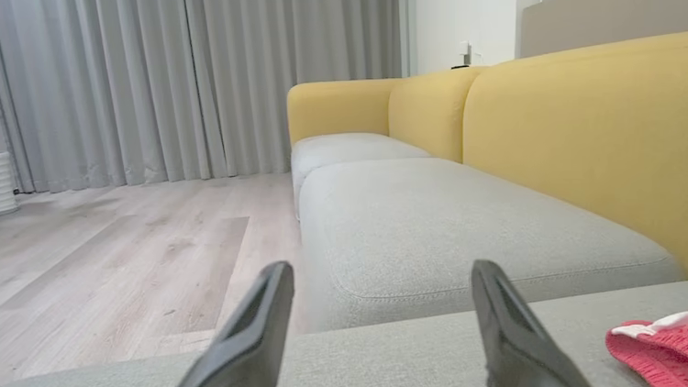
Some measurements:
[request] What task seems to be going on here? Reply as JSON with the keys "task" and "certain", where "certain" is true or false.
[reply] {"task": "possibly picking up or tidying the red and white cloth-like item on the couch", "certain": false}
[request] Of the yellow backrest @ [666, 141] and the surface at [481, 113], which sits deeper in the scene?
[reply] the surface at [481, 113]
[request] For my depth test, please say which of the surface at [141, 110] and the surface at [11, 345] is the farther object.
[reply] the surface at [141, 110]
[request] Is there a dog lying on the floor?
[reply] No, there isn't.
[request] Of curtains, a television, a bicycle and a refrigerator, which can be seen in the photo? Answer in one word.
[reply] Curtains
[request] Can you tell how far the surface at [569, 176] is from the camera? A rough figure will do.
[reply] 1.0 metres
[request] dist the surface at [569, 176] to the yellow backrest @ [666, 141]? A rough figure will do.
[reply] 0.3 metres
